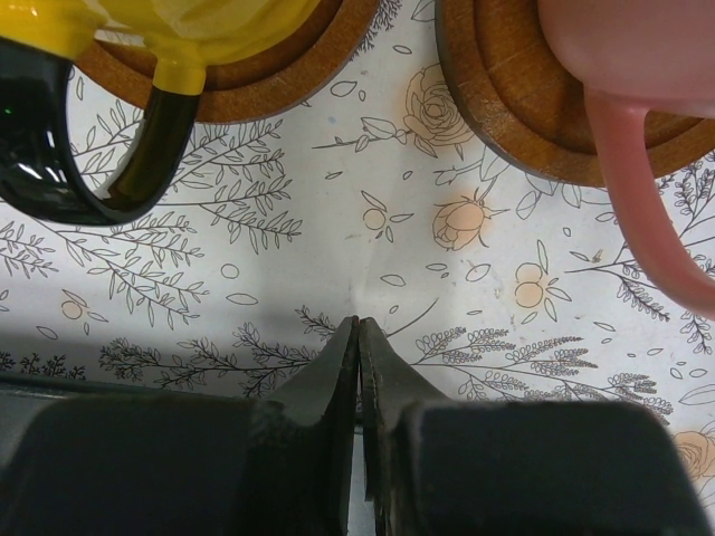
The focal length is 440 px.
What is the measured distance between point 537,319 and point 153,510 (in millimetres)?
157

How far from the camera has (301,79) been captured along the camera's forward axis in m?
0.13

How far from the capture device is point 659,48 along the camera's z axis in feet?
0.26

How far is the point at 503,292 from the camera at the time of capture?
0.16m

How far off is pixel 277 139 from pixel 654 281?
115 millimetres

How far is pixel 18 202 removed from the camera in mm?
70

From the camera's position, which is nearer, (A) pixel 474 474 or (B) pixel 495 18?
(A) pixel 474 474

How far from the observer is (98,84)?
0.13 m

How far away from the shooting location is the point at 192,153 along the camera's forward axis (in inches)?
5.77

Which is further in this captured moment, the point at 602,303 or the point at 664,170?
the point at 602,303

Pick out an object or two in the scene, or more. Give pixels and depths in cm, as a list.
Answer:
- pink-handled cup (637, 45): 8.5 cm
- yellow cup (212, 22): 8.3 cm

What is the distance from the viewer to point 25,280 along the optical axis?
15.8cm

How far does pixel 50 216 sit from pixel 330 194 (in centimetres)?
8.9

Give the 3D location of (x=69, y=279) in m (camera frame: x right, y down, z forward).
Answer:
(-0.106, 0.002, 0.158)

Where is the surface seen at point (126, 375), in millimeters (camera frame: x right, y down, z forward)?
(-91, 40, 169)

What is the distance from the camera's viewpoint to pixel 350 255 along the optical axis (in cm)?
15.7

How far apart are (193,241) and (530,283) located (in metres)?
0.12

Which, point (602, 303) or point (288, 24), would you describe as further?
point (602, 303)
